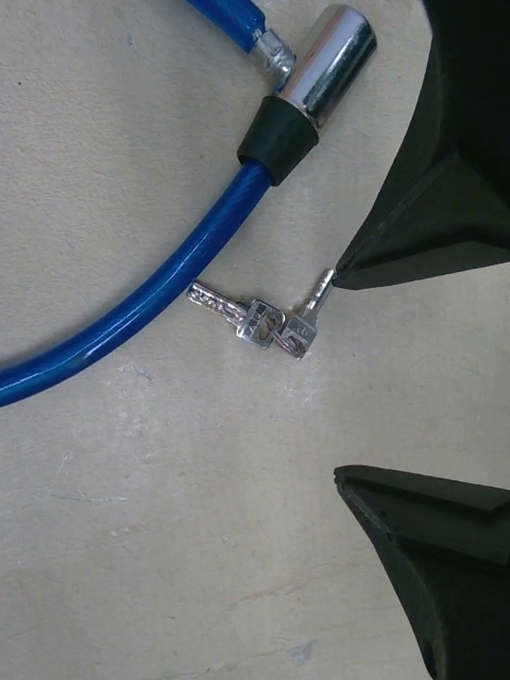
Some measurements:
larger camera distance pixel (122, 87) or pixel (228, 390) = pixel (228, 390)
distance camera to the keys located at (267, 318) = 196 mm
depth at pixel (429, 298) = 224 mm
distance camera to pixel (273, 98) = 162 mm
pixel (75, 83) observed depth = 159 mm
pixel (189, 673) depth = 225 mm
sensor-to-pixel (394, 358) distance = 225 mm
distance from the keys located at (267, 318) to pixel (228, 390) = 35 mm
